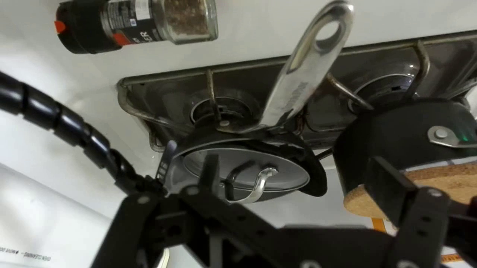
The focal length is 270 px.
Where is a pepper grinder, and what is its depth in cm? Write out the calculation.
Position in the image: (136, 24)
Opposite edges: (55, 27), (217, 27)
Span in the image = 217 - 55 = 162 px
True span ≈ 12.3 cm
Depth = focal length × true span / span in the image = 270 × 12.3 / 162 = 20.5 cm
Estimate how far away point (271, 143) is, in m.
0.277
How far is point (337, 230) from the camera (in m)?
0.094
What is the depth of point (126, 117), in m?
0.352
